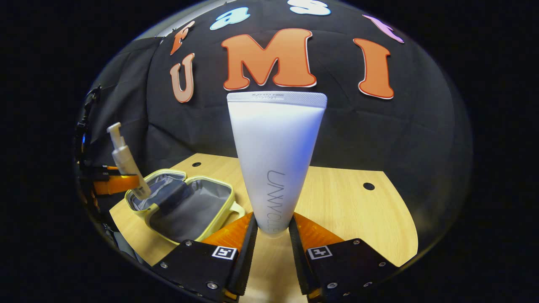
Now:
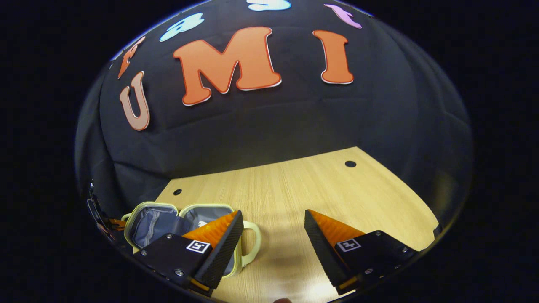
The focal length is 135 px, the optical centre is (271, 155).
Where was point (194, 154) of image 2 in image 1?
[223, 136]
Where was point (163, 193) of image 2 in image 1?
[183, 162]
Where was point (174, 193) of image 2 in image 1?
[193, 165]
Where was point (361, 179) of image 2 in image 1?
[372, 203]
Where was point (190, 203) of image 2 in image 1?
[201, 175]
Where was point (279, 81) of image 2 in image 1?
[314, 83]
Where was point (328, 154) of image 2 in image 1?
[351, 169]
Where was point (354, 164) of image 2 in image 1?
[372, 187]
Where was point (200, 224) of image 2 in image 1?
[199, 195]
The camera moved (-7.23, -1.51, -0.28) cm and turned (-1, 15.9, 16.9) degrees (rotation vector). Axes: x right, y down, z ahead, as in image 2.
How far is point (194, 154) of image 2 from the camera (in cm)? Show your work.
Match in image 1: (223, 136)
Lens distortion: too large to triangulate
Depth ≈ 53.0 cm
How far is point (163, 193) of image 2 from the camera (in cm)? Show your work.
Match in image 1: (183, 162)
Lens distortion: too large to triangulate
Depth ≈ 51.0 cm
